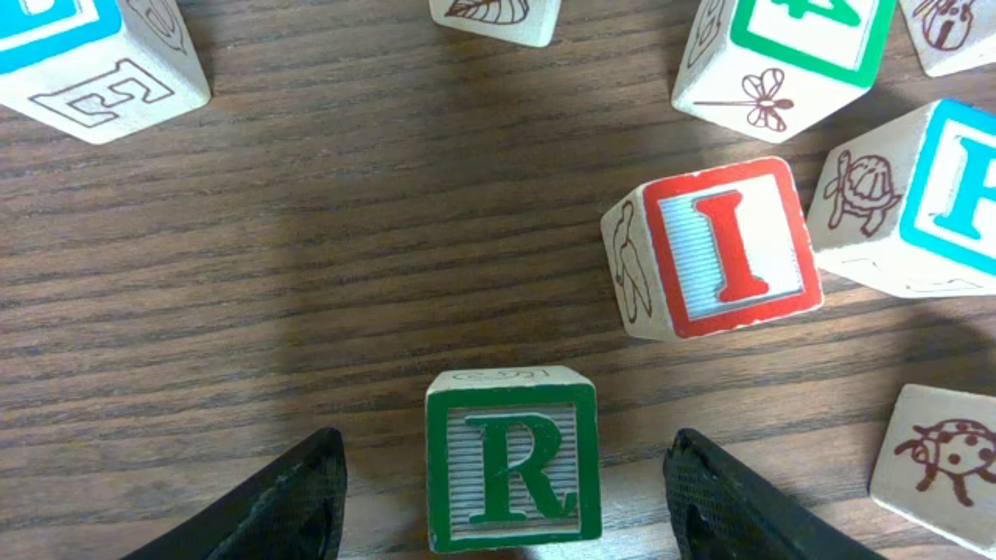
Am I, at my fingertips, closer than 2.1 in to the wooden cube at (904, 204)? No
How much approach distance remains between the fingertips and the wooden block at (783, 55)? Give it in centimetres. 3.4 cm
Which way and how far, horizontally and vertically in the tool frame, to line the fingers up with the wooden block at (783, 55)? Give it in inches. 2.1 in right; 2.7 in up
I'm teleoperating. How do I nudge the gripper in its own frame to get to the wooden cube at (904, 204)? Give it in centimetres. 7.6 cm right; 4.4 cm up; 2.0 cm forward
